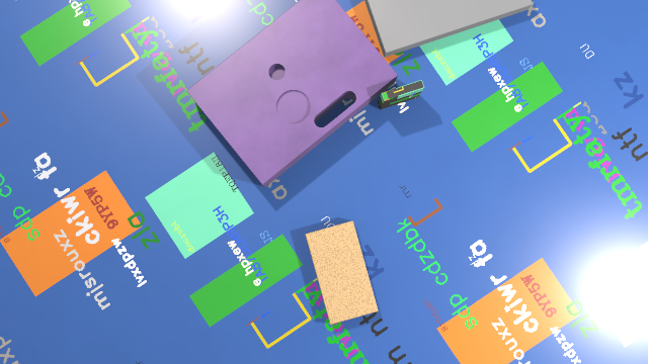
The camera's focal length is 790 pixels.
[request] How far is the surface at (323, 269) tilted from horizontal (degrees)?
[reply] 0
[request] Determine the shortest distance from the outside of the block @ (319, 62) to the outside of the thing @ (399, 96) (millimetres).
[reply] 6
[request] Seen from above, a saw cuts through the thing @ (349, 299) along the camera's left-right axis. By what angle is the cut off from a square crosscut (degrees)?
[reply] 13
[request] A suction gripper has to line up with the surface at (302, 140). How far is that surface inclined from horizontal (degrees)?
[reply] 0
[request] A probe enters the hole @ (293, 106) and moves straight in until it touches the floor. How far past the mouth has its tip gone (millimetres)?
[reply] 3
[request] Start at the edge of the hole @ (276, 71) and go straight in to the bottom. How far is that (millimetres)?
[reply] 12
